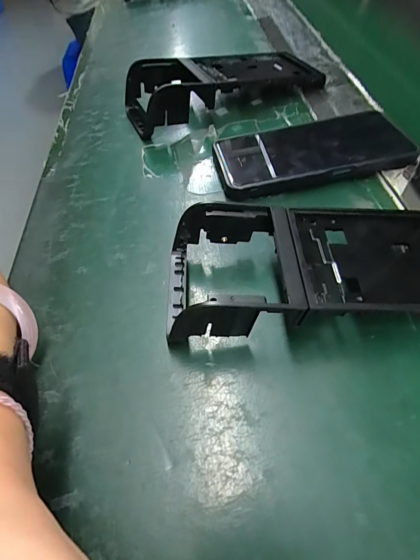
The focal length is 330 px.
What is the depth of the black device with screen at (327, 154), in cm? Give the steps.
Edge pixels: (217, 173), (406, 136)
Actual span ~ 17.4 cm
Apparent span = sqrt((406 - 217)**2 + (173 - 136)**2) = 193 px
Depth = focal length * actual span / apparent span = 330 * 17.4 / 193 = 29.8 cm
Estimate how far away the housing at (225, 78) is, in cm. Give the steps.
Edge pixels: (129, 120), (310, 65)
Actual span ~ 21.0 cm
Apparent span = sqrt((310 - 129)**2 + (120 - 65)**2) = 189 px
Depth = focal length * actual span / apparent span = 330 * 21.0 / 189 = 36.7 cm
